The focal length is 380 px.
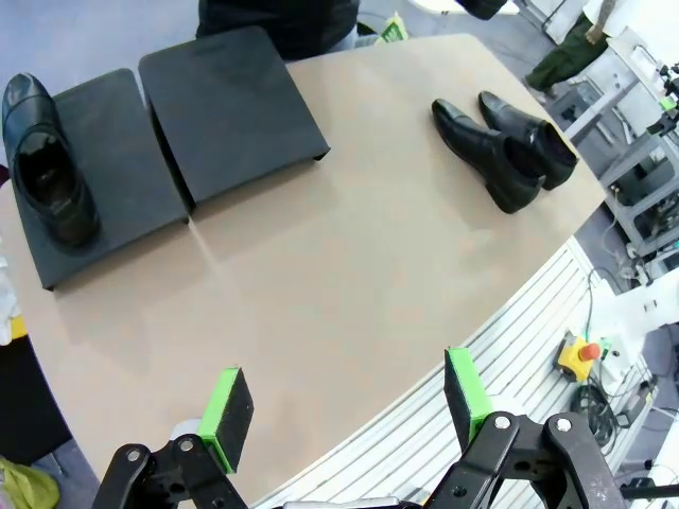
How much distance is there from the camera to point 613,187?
2.062m

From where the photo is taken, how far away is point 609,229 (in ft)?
6.927

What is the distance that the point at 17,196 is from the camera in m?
0.364

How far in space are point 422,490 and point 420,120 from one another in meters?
0.697

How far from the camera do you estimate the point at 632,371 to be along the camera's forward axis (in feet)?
2.651

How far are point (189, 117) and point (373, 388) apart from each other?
1.465 ft

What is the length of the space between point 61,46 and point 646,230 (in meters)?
3.839

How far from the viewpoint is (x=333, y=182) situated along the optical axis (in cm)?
60.4

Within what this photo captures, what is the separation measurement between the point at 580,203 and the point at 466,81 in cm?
39.9

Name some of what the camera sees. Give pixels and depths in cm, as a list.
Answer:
- stand [228,101]: 50.0 cm

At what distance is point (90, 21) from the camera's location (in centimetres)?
160.9

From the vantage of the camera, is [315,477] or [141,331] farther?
[315,477]

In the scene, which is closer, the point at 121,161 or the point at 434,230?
the point at 121,161

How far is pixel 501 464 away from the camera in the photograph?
80 mm

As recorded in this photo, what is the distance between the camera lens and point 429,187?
0.657 m

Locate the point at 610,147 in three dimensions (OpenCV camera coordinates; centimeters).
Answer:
(220.4, -92.0, 252.1)

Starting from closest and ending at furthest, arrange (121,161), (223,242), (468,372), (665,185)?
(468,372) → (121,161) → (223,242) → (665,185)

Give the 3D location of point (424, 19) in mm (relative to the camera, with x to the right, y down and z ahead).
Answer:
(593, -1705, 2321)
